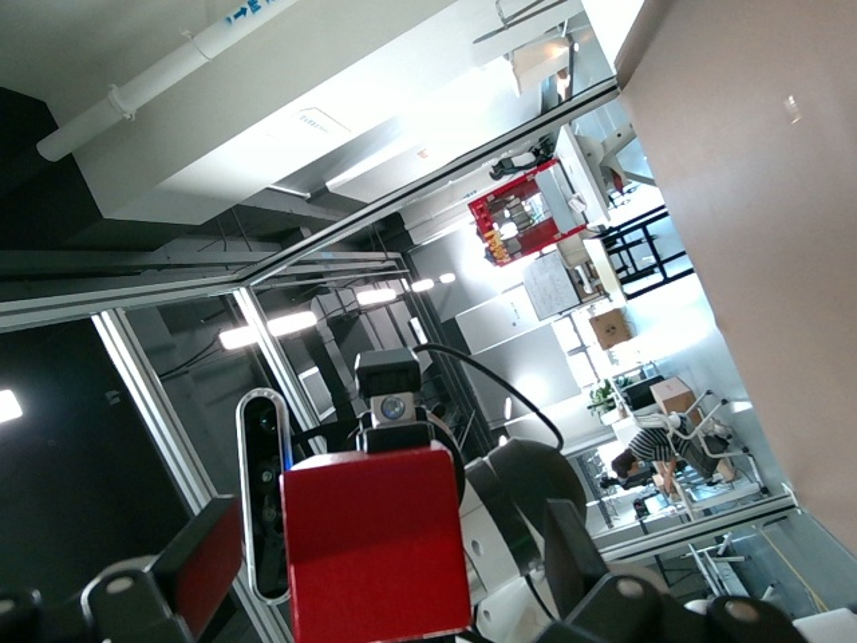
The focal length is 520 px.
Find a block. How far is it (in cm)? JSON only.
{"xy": [375, 549], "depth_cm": 17.7}
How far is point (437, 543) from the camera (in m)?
0.18
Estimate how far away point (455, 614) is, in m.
0.17
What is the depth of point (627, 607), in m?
0.10
